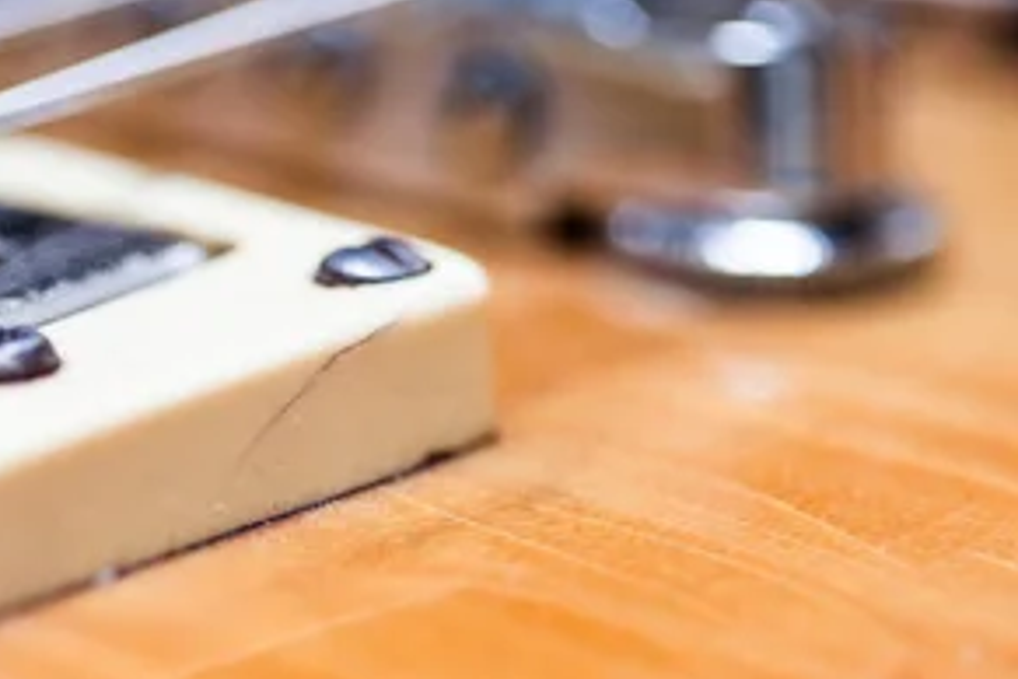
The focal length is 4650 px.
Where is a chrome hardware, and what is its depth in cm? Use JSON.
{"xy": [627, 124], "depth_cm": 30.3}
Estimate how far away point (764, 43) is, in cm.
29.6
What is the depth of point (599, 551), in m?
0.250
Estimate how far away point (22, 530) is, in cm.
23.9
